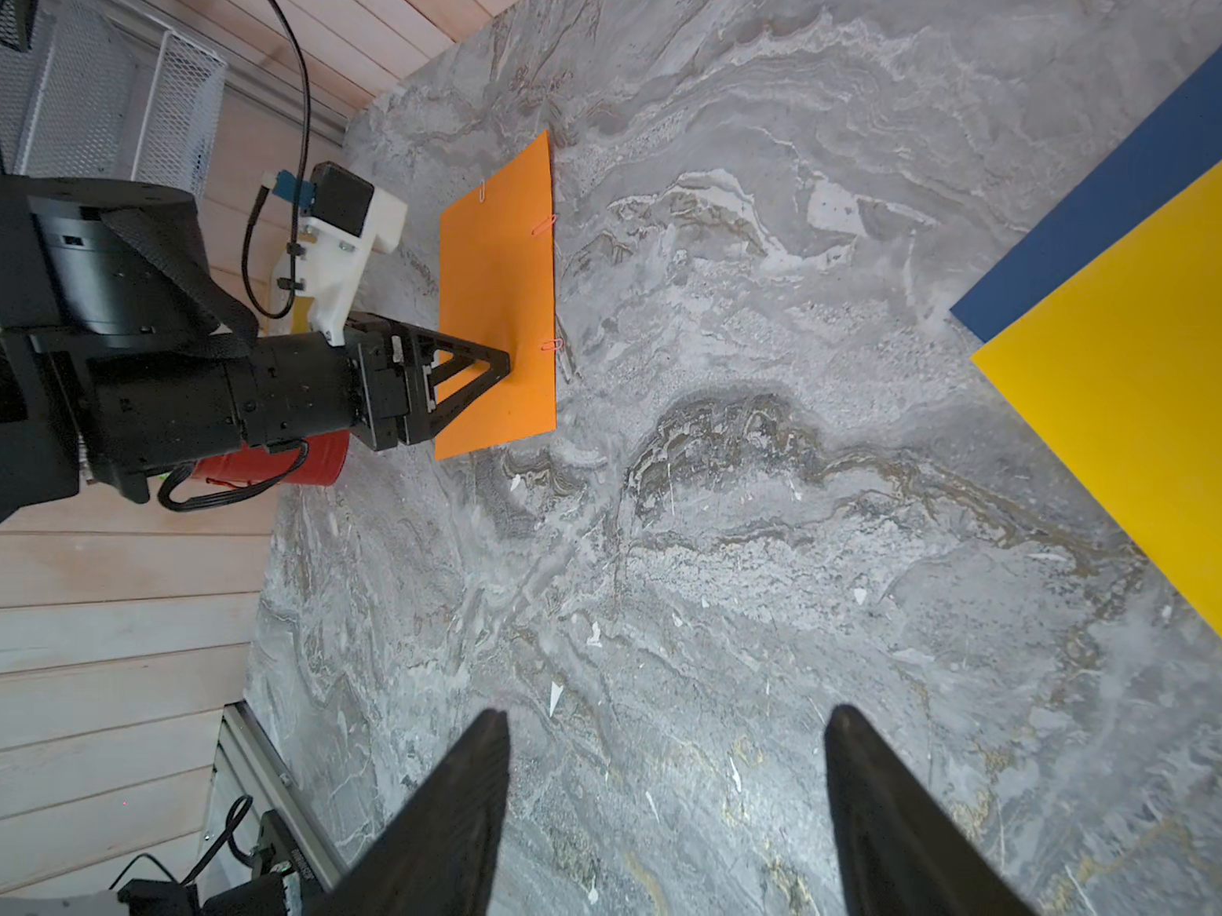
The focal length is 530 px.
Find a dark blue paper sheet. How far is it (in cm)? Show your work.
Pixel: (1170, 153)
Edges: (1166, 98), (1217, 162)
Size in the image = sqrt((1217 - 1166)**2 + (162 - 98)**2) = 82 px
Actual size ~ 2.7 cm
Depth = focal length * actual size / size in the image = 530 * 2.7 / 82 = 17.5 cm
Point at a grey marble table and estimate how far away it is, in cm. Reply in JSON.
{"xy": [762, 545], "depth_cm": 25.2}
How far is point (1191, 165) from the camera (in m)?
0.172
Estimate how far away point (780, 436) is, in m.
0.253
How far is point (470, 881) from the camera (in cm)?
7.8
